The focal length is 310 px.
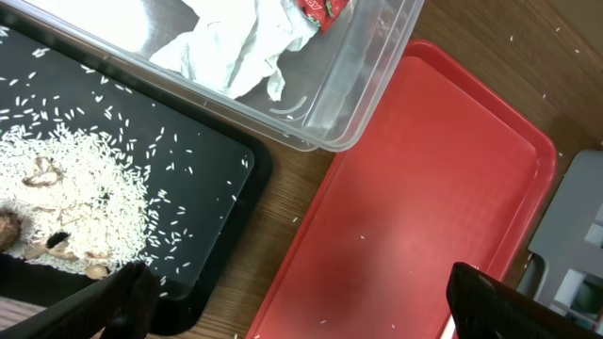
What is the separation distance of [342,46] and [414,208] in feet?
0.656

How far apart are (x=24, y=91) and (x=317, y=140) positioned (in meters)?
0.230

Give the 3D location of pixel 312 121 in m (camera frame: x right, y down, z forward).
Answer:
(0.010, -0.049, 0.303)

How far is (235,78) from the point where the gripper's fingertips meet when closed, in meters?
0.204

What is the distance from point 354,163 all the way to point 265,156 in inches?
3.82

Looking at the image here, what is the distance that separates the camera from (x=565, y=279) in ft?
1.270

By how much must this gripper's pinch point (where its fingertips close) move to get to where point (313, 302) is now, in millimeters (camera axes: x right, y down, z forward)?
(13, 113, 242)

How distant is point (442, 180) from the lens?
367mm

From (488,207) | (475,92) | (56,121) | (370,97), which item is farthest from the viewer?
(488,207)

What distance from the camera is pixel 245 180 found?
29.6cm

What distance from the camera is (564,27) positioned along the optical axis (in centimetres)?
39.5

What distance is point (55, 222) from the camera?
9.76 inches

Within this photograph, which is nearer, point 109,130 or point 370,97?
point 370,97

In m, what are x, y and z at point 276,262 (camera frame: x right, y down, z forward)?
(-0.027, 0.096, 0.321)

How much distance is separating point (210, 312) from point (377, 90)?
0.860 feet

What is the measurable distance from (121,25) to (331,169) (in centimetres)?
22.5

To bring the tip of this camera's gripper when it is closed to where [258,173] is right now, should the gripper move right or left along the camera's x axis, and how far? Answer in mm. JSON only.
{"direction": "left", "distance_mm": 41}

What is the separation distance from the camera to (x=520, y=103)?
1.283ft

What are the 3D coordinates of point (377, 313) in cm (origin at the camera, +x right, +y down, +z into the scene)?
(9.1, 17.2, 36.7)

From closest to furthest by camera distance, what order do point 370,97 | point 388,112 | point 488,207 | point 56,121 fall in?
point 370,97
point 56,121
point 388,112
point 488,207

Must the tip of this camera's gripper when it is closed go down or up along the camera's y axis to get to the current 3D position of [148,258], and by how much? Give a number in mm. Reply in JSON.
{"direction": "down", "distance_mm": 47}

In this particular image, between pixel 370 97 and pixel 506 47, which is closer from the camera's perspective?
pixel 370 97

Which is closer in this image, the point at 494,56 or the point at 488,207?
the point at 494,56

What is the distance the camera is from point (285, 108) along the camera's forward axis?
0.292 meters

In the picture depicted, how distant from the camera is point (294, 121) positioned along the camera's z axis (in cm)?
29.6

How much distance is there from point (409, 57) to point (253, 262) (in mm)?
272

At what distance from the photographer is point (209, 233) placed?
11.56 inches
